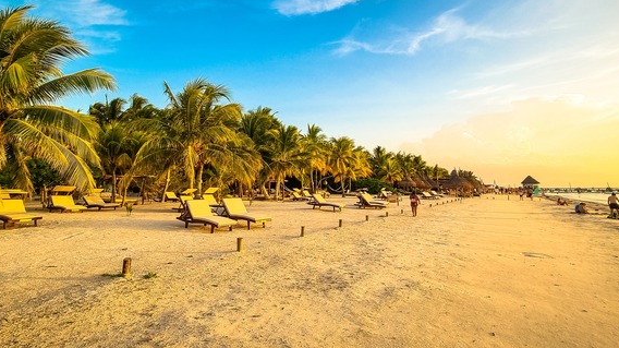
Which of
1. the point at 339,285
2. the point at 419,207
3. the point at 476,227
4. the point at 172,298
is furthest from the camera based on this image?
the point at 419,207

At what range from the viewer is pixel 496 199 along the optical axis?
53.9 m

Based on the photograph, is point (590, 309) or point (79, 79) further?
point (79, 79)

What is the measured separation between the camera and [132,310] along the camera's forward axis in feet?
13.7

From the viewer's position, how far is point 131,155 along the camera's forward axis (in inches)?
829

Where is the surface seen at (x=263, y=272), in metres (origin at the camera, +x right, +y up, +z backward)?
(-0.81, -1.69, -6.13)

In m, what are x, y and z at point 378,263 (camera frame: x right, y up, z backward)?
(1.35, -1.76, -7.15)

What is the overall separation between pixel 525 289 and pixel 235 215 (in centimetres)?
859

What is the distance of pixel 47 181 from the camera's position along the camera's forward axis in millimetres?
21578

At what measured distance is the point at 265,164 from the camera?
85.5ft

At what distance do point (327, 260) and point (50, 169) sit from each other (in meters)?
21.8

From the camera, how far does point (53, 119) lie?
10444 millimetres

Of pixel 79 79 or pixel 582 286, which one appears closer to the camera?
pixel 582 286

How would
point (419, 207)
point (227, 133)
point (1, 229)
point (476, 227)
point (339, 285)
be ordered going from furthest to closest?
1. point (419, 207)
2. point (227, 133)
3. point (476, 227)
4. point (1, 229)
5. point (339, 285)

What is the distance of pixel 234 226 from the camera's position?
1223 cm

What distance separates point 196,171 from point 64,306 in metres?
20.5

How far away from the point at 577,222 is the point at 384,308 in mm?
19234

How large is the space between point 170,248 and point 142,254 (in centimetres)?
82

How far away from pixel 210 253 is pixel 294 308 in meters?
3.57

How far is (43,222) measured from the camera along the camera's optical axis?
1233 centimetres

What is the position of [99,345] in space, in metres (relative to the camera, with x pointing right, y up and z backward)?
(-1.98, -1.61, -3.29)

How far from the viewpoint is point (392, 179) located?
57.9 m
